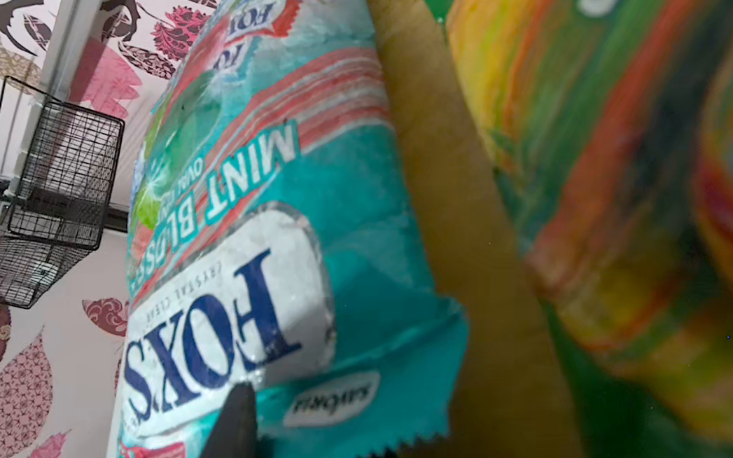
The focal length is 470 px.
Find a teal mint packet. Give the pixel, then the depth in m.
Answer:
(258,245), 0.098 m

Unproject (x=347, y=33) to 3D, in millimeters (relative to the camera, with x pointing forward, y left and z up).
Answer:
(109, 5, 44)

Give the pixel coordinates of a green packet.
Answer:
[694,64]

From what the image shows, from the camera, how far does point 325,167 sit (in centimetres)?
9.4

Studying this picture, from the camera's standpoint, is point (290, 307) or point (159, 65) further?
point (159, 65)

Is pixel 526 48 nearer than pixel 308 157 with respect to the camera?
Yes

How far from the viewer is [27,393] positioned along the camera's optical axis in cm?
70.0

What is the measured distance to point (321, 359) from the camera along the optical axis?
0.09m

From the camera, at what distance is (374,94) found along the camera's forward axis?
10.2 cm

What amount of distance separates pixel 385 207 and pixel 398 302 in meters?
0.02

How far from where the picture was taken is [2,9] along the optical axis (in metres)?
0.39

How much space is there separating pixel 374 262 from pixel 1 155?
0.78 metres

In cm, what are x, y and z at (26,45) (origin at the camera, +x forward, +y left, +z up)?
(43.5, 36.6, 18.1)

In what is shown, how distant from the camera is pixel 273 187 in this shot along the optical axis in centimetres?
9.9

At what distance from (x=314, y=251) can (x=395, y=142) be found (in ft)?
0.09

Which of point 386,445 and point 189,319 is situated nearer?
point 386,445

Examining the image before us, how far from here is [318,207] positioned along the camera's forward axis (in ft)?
0.30

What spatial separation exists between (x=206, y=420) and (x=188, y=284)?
0.03 meters

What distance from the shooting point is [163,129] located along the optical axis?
0.14m
